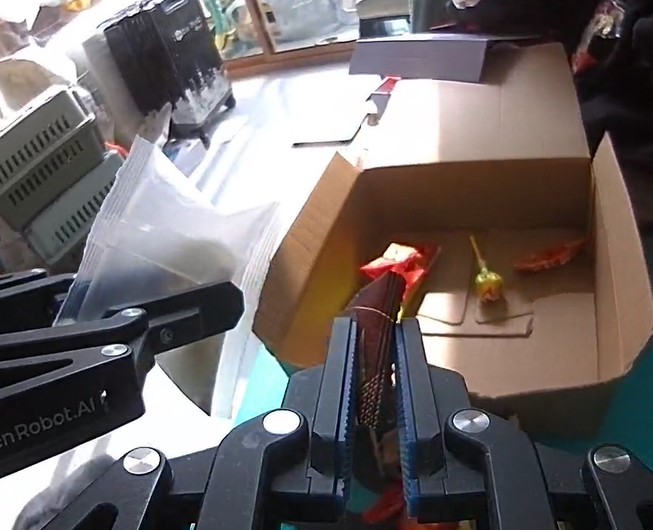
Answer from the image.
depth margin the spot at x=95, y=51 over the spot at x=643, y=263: 51.5 in.
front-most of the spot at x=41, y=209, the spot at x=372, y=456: The spot at x=372, y=456.
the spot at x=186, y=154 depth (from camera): 65.6 in.
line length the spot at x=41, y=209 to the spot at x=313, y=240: 49.2 in.
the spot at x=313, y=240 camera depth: 15.1 in.
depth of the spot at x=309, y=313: 14.5 in.
